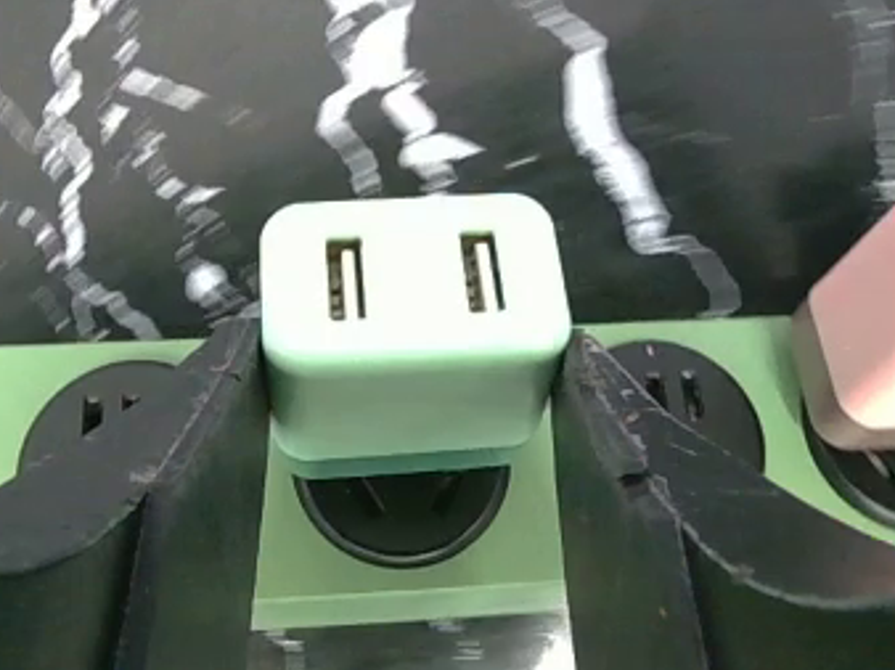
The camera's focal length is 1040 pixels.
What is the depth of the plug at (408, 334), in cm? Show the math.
Physical span ≈ 3.9 cm
Edges: (263, 344), (569, 325)
Span in pixels = √((569 - 263)² + (344 - 325)²) = 307 px
Distance from the camera = focal length · physical span / span in pixels = 1040 · 3.9 / 307 = 13.2 cm
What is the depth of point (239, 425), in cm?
11.8
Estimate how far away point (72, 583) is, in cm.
6.4
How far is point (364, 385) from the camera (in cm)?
13.3
